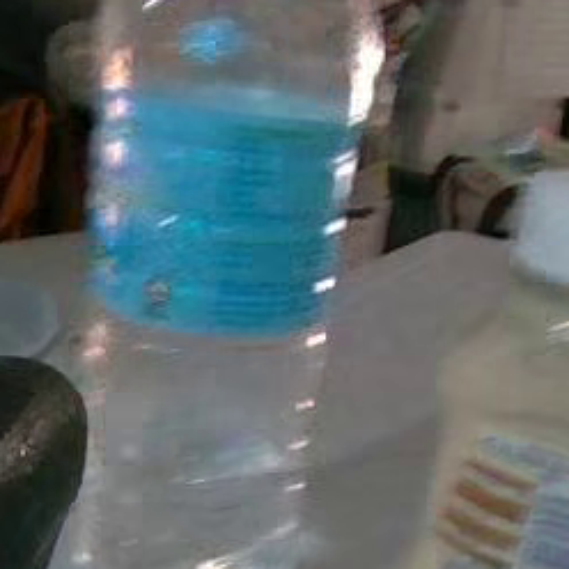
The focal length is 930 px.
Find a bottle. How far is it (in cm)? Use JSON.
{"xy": [239, 37], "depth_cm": 19.6}
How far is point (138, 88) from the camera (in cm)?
20.0
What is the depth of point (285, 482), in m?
0.235
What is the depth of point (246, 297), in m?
0.212
